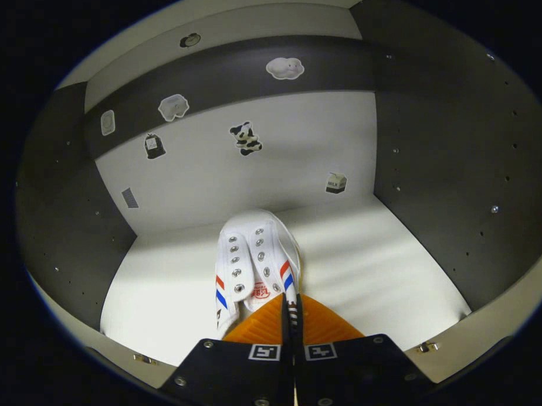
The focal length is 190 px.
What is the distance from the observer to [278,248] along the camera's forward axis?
188 mm

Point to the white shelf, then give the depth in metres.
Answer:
(382,272), 0.174 metres

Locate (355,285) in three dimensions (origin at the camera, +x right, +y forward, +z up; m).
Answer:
(0.091, 0.171, -0.103)

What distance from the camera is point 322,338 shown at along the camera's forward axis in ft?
0.236

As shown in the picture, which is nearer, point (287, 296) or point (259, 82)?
point (287, 296)

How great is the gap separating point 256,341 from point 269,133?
0.259m

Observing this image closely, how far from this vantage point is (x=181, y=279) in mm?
225

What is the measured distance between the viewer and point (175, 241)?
30.8cm

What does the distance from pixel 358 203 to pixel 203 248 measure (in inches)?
10.76

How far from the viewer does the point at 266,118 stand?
23.0 cm

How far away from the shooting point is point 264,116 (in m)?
0.229

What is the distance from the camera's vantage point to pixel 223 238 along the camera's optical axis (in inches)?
8.78

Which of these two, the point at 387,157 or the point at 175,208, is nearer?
the point at 387,157

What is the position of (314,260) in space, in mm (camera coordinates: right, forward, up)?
(53, 218, -81)

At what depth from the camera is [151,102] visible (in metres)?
0.194

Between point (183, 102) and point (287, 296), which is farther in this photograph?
point (183, 102)

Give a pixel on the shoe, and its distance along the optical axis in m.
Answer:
(256, 263), 0.182 m

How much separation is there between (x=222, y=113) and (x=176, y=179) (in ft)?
0.452

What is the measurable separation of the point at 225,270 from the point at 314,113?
252mm
